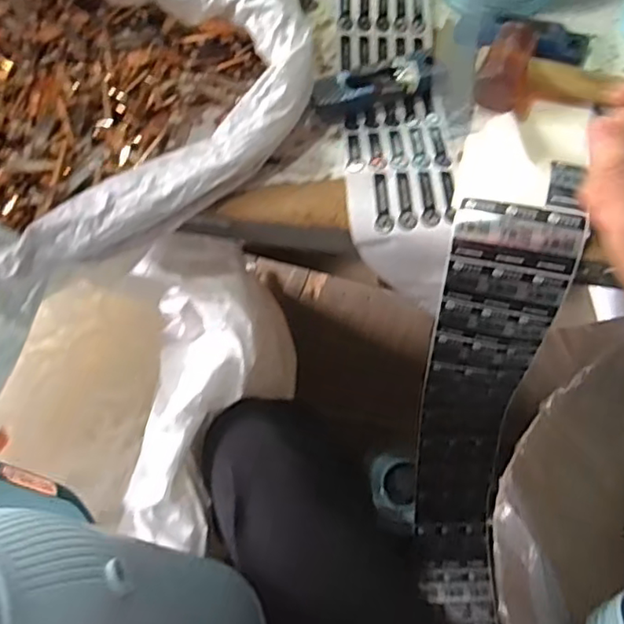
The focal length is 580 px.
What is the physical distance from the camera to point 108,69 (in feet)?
1.843

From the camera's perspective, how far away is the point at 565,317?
0.920m

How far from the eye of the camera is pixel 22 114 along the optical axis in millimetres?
542

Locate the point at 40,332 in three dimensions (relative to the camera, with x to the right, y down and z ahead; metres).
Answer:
(-0.285, 0.013, 0.679)

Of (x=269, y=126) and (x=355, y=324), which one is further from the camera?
(x=355, y=324)

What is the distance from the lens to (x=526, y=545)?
0.566 metres

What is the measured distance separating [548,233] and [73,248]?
1.258ft

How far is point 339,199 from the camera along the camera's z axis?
486 mm

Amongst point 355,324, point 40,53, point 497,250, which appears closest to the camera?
point 497,250

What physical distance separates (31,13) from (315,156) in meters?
0.329

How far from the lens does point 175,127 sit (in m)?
0.547

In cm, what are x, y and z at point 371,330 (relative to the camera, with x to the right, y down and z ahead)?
(11.7, 2.8, 112.1)

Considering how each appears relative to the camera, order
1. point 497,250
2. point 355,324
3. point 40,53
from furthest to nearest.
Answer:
1. point 355,324
2. point 40,53
3. point 497,250

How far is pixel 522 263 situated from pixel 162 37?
423 mm

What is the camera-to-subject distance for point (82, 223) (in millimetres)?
495

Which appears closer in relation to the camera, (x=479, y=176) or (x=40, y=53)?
(x=479, y=176)

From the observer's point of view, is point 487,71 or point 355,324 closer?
point 487,71

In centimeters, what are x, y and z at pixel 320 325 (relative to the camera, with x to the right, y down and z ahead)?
(2.2, 1.8, 113.5)

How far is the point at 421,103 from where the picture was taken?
0.537 metres

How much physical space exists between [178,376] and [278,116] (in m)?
0.274

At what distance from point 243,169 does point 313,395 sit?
716 mm

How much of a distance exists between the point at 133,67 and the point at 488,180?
14.30 inches

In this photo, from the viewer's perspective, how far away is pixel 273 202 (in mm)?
499
